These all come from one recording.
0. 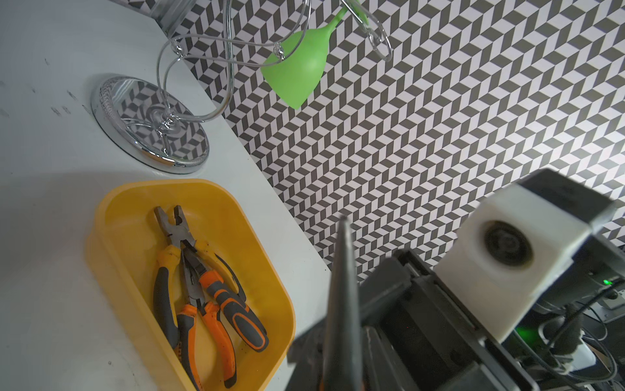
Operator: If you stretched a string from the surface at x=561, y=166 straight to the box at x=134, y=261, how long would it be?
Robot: about 78.2 centimeters
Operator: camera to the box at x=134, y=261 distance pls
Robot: about 24.7 centimeters
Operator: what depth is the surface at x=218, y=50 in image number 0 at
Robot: about 50.3 centimeters
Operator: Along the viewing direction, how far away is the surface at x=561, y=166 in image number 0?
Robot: about 48.3 centimeters
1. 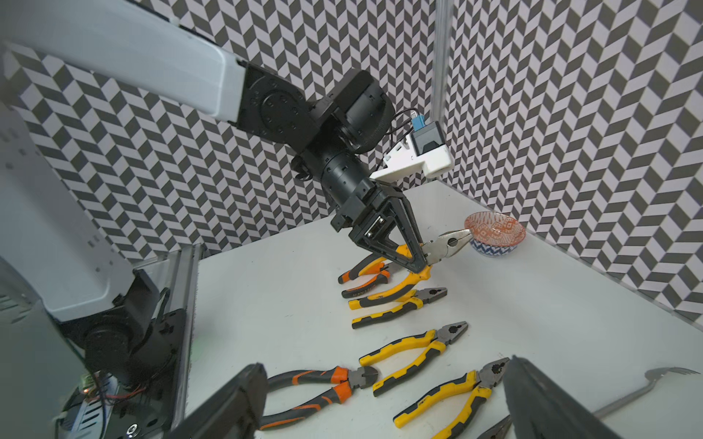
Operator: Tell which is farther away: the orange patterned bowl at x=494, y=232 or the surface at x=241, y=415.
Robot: the orange patterned bowl at x=494, y=232
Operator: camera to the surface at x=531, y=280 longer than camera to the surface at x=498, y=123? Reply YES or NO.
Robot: NO
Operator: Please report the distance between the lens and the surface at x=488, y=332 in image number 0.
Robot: about 11.1 centimeters
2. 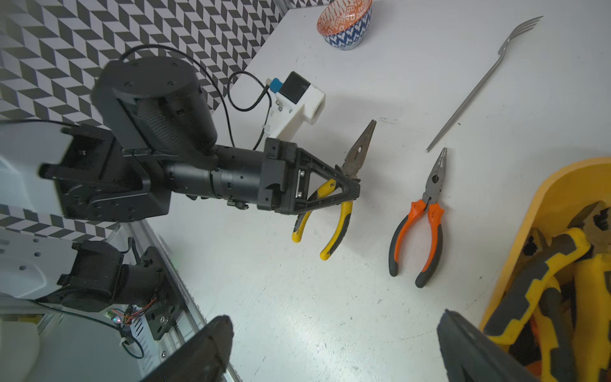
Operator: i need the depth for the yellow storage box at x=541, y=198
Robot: about 17.4 centimeters
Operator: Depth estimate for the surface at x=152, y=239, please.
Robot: about 46.7 centimeters
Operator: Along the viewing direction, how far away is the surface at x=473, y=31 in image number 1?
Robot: about 56.6 centimeters
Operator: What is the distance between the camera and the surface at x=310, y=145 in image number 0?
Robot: about 55.8 centimeters
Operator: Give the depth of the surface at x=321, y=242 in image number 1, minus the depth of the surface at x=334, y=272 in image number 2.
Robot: 30.3 centimeters
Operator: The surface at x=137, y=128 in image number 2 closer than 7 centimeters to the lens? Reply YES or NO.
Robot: NO
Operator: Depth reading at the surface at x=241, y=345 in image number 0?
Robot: about 30.5 centimeters
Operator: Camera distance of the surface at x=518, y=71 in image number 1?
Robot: about 50.4 centimeters
